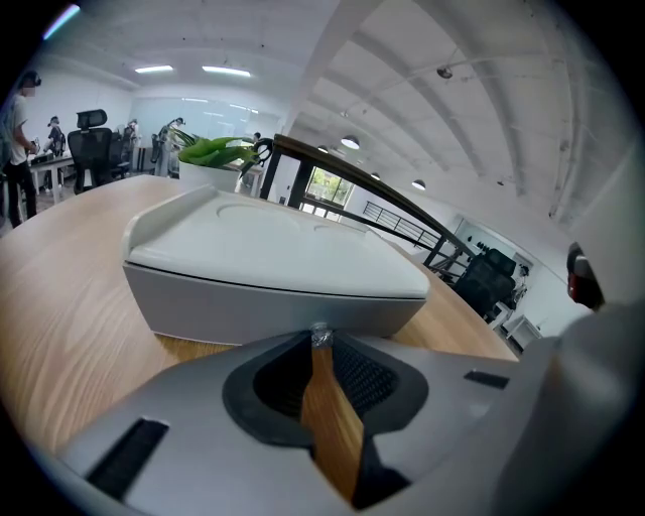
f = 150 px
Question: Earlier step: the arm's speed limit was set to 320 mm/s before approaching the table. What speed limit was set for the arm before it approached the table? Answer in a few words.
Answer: 320 mm/s

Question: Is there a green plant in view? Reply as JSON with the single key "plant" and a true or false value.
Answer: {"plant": true}

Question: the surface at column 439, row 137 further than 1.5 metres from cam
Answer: yes

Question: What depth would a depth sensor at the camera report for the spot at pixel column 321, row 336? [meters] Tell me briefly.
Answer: The depth is 0.11 metres.

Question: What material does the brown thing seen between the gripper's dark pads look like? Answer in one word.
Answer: Wood

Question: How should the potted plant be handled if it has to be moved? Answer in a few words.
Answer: Hold the pot, keep it upright

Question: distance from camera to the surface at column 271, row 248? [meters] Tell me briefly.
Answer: Depth: 0.11 metres.

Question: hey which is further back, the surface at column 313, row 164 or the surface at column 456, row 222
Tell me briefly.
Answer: It would be the surface at column 456, row 222.

